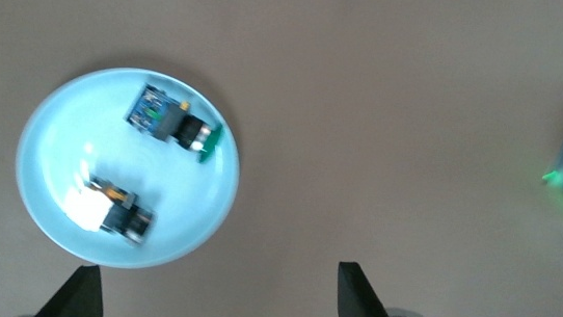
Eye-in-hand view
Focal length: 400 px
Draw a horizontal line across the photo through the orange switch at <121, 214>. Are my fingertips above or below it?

below

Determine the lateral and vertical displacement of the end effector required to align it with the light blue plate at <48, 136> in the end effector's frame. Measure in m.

0.161 to the left, 0.032 up

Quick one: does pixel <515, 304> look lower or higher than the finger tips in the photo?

lower

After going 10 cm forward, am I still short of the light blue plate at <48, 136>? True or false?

true

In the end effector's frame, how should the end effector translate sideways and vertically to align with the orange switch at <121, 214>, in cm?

10.0 to the left, 3.6 down

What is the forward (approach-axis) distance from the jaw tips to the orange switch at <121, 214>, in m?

0.183

